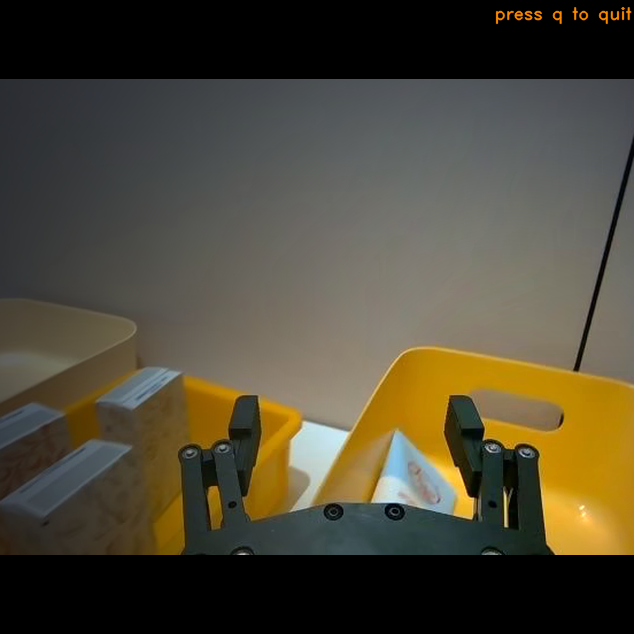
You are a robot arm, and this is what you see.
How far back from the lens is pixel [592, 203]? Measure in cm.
Estimated at 33.7cm.

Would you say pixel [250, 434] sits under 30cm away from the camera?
Yes.

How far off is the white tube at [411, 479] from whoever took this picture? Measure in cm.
34.6cm.

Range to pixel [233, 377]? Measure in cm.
Estimated at 51.8cm.

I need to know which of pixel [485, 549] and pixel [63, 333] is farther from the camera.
Looks like pixel [63, 333].

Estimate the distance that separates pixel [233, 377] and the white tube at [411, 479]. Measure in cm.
Around 24.7cm, point to point.

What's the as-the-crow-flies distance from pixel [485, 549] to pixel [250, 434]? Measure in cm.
Around 7.9cm, point to point.

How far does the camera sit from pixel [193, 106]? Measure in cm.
Roughly 43.3cm from the viewpoint.

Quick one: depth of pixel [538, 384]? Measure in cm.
The depth is 37.1cm.

